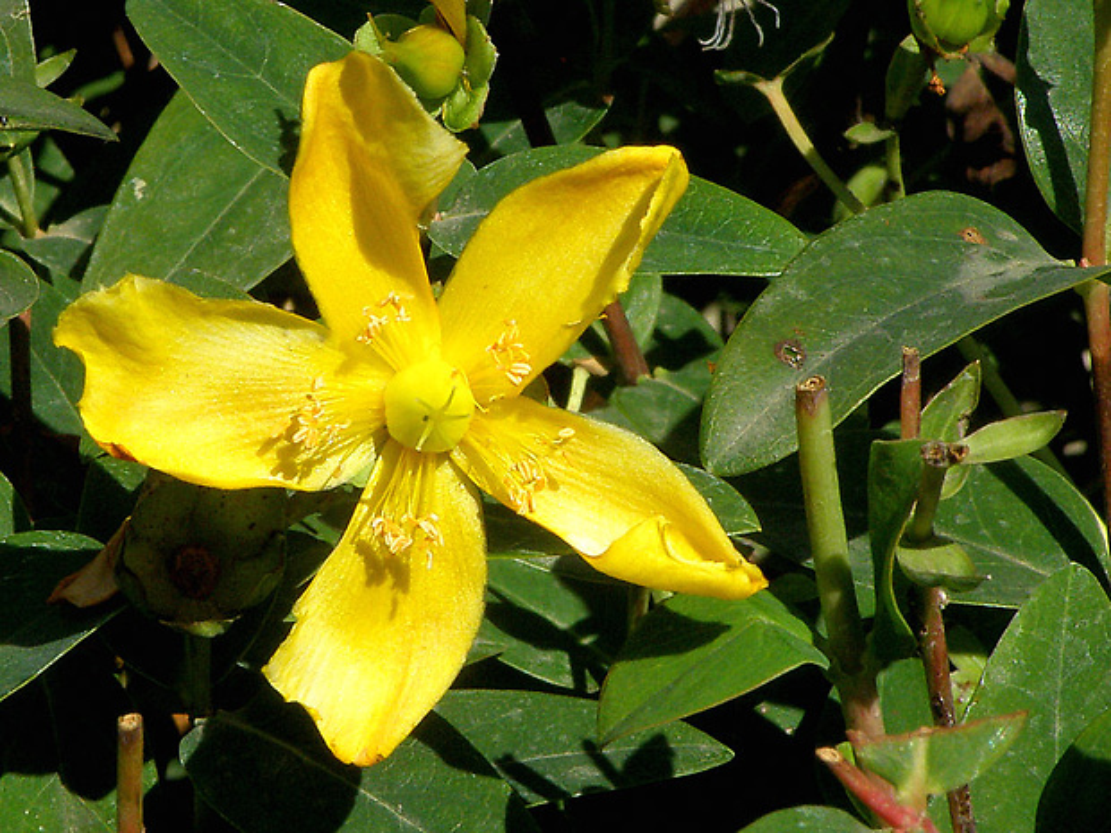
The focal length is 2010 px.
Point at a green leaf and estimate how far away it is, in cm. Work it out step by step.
Position in the image: (868, 314)
Opposite edges: (703, 418), (1015, 224)
Apparent span = √((1015 - 703)² + (418 - 224)²) = 367 px
Actual span ≈ 3.8 cm
Depth = focal length · actual span / apparent span = 2010 · 3.8 / 367 = 20.8 cm
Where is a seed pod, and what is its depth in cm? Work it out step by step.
Position in the image: (201, 552)
Opposite edges: (117, 575), (284, 531)
Apparent span = √((284 - 117)² + (575 - 531)²) = 173 px
Actual span ≈ 1.6 cm
Depth = focal length · actual span / apparent span = 2010 · 1.6 / 173 = 18.6 cm
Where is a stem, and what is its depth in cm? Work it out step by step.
Position in the image: (832, 559)
Opposite edges: (807, 380), (864, 735)
Apparent span = √((864 - 807)² + (735 - 380)²) = 360 px
Actual span ≈ 3.2 cm
Depth = focal length · actual span / apparent span = 2010 · 3.2 / 360 = 17.9 cm
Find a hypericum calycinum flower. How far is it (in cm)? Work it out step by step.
Position in the image: (405, 398)
Opposite edges: (314, 70), (454, 678)
Apparent span = √((454 - 314)² + (678 - 70)²) = 624 px
Actual span ≈ 6.1 cm
Depth = focal length · actual span / apparent span = 2010 · 6.1 / 624 = 19.6 cm
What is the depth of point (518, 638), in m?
0.22
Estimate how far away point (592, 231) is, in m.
0.19
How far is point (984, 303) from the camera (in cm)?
20.6
